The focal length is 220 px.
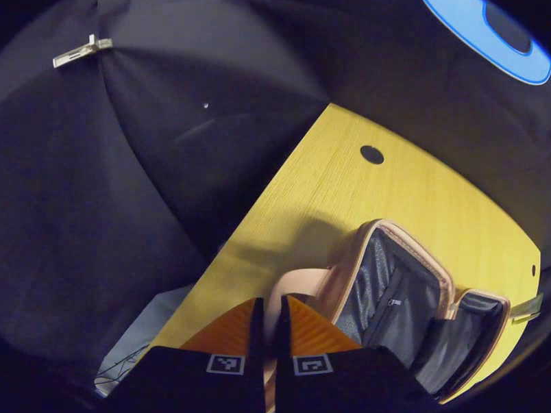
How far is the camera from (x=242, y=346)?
0.080 meters

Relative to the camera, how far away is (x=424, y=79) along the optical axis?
0.258 m

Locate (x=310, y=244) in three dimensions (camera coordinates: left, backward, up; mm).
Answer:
(-49, -300, -61)

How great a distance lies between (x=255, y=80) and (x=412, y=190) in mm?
405

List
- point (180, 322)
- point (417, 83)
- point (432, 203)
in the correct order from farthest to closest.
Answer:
point (432, 203), point (417, 83), point (180, 322)

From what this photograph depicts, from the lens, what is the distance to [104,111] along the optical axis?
0.799 ft

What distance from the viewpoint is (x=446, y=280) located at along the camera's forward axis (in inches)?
9.35

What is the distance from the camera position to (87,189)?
0.850 feet

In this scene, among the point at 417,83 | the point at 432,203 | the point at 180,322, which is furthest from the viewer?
the point at 432,203

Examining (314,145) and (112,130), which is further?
(314,145)

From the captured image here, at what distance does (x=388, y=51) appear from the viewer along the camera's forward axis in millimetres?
244

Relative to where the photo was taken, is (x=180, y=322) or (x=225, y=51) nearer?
(x=180, y=322)

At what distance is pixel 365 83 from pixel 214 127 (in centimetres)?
33.0

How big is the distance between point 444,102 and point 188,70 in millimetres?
486

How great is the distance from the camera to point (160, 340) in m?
0.198

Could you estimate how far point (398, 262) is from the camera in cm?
24.7

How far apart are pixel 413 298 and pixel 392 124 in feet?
1.301

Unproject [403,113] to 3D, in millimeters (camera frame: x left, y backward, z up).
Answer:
(-268, -359, 216)

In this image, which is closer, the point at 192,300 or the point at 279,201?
the point at 192,300

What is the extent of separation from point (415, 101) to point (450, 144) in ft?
0.468

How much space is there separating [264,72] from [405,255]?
17.55 inches

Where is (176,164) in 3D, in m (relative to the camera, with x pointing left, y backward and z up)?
(0.200, -0.404, 0.095)

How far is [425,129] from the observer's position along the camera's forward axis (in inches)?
14.29
